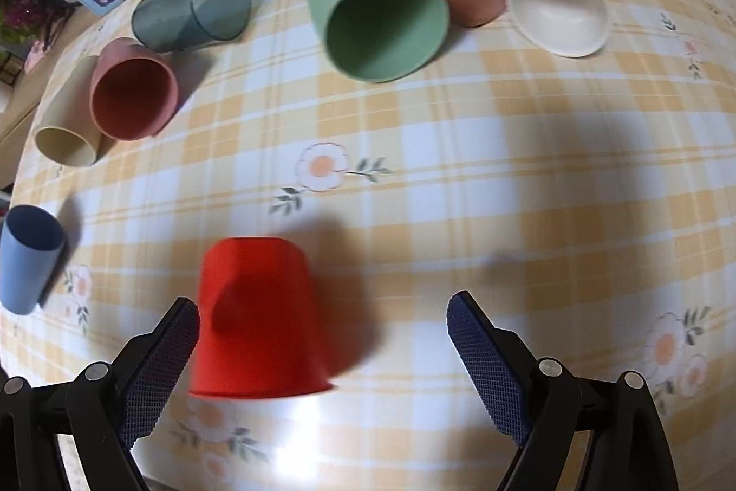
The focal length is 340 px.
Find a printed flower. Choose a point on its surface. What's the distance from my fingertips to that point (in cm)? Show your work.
Where the fingertips would meet: pixel (322, 305), depth ≈ 12.9 cm
Printed flower: pixel (320, 167), depth ≈ 19.0 cm
Forward = object depth - fingertip depth = 19.0 - 12.9 = 6.1 cm
Right of the fingertips ≈ -0.1 cm
Down from the fingertips ≈ -6.2 cm
Total distance = √(forward² + right² + down²) = √(6.1² + (-0.1)² + (-6.2)²) = 8.7 cm
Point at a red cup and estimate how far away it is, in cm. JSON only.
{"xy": [260, 336], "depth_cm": 12.3}
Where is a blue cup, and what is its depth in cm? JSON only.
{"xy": [32, 238], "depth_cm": 22.9}
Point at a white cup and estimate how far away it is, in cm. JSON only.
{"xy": [555, 3], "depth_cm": 14.2}
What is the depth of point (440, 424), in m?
0.132
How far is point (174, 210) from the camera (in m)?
0.221
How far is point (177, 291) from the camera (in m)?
0.203
